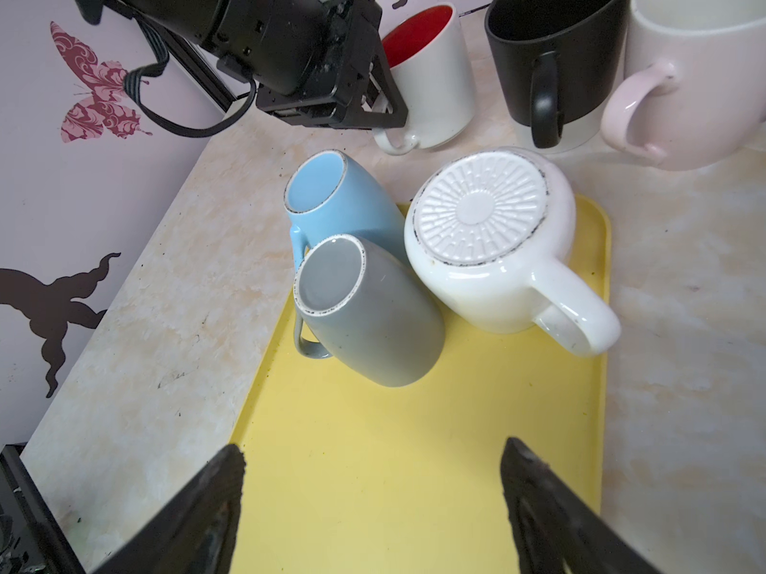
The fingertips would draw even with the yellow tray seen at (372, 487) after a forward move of 8 cm.
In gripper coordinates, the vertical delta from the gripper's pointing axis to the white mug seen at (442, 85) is 10 cm up.
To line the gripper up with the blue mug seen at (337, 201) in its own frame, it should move 2 cm left and 3 cm up.
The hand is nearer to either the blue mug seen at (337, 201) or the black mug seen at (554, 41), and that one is the blue mug.
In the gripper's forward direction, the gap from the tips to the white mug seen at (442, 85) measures 24 cm.
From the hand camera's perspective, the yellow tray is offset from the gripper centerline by 14 cm down.
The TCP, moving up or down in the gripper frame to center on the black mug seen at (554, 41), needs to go 12 cm up.
